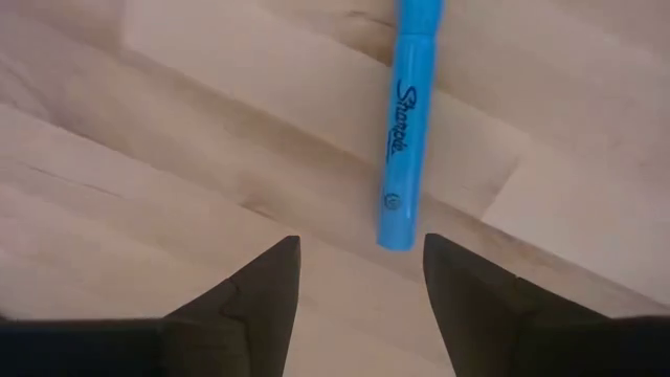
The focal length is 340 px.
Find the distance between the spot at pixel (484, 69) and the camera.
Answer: 14.4 centimeters.
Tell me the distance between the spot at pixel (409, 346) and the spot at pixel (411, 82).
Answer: 15.1 centimeters.
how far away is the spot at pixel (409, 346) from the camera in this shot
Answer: 20.0 centimeters.
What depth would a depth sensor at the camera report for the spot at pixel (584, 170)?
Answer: 15.4 centimeters.
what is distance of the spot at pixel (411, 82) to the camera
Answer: 13.2 centimeters.
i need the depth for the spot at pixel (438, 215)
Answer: 16.9 centimeters.
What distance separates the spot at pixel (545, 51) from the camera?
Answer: 13.9 centimeters.
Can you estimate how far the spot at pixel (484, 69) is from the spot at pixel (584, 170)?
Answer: 6.7 centimeters.
